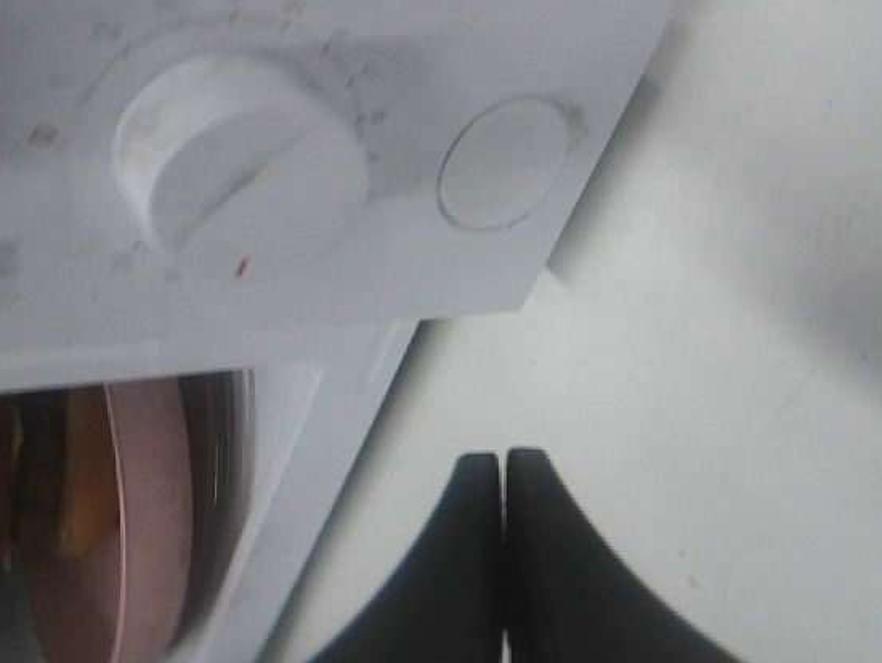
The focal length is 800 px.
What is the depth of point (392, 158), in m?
0.154
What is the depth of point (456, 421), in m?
0.258
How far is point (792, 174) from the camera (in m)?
0.176
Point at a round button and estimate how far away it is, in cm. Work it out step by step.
Pixel: (509, 162)
Edge pixels: (463, 226), (544, 101)
Span in the image = sqrt((544 - 463)^2 + (226 - 101)^2) = 149 px
True span: about 3.2 cm
Distance from the camera = focal length * true span / span in the image = 800 * 3.2 / 149 = 17.2 cm
